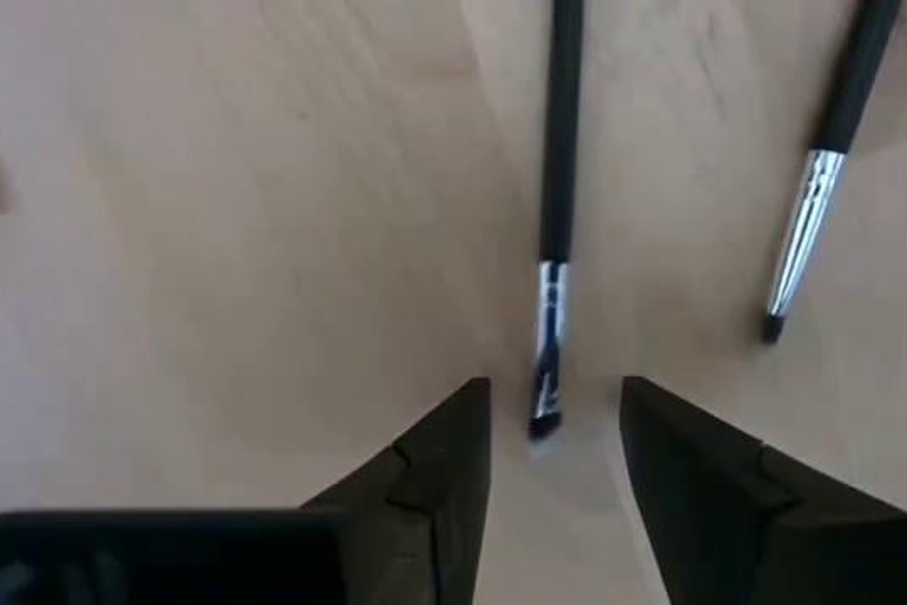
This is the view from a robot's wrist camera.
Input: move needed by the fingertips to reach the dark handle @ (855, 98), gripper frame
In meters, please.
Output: 0.054 meters to the right, 0.056 meters up and 0.011 meters forward, relative to the hand.
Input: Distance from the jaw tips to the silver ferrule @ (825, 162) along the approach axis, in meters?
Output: Roughly 0.010 meters ahead of the tips.
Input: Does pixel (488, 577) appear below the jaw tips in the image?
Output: Yes.
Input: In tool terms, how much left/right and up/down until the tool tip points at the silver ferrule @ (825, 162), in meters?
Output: Just 0.051 meters to the right and 0.045 meters up.
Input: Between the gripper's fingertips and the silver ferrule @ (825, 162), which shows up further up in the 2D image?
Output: In the 2D image, the silver ferrule @ (825, 162) appears further up.
